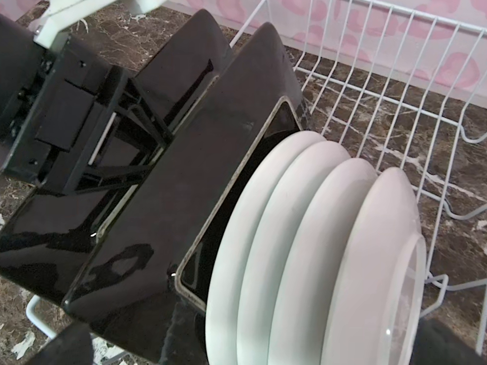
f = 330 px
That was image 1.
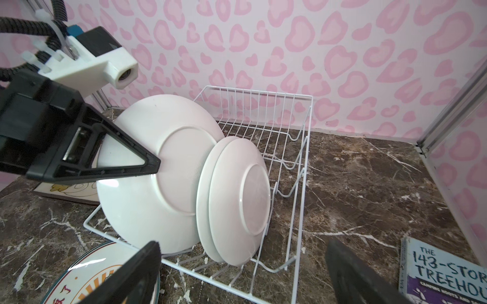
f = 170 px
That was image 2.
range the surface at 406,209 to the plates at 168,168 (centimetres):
48.2
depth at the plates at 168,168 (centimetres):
19.9
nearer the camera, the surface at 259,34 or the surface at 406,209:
surface at 406,209
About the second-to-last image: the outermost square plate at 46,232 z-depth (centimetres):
18.7
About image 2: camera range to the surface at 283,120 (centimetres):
59.1
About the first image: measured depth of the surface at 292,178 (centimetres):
20.5
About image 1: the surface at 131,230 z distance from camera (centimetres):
17.5
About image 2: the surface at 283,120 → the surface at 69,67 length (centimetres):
53.0
